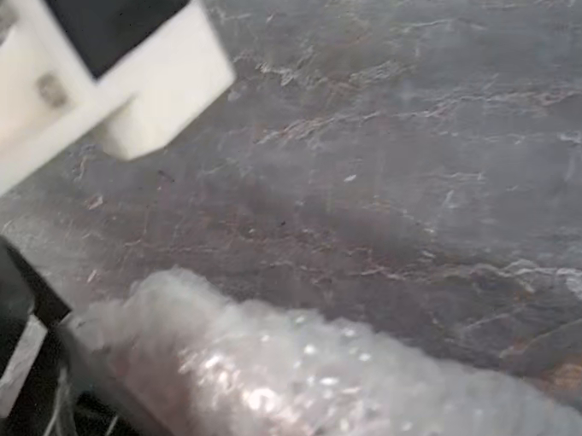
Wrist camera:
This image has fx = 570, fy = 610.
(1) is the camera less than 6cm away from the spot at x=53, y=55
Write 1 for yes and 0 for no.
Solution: 0
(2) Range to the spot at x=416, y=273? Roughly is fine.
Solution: About 24cm.
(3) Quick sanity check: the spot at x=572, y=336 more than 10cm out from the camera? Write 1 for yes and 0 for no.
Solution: 1
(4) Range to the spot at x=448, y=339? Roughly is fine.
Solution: About 22cm.
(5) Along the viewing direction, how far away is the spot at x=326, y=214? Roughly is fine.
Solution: About 26cm.
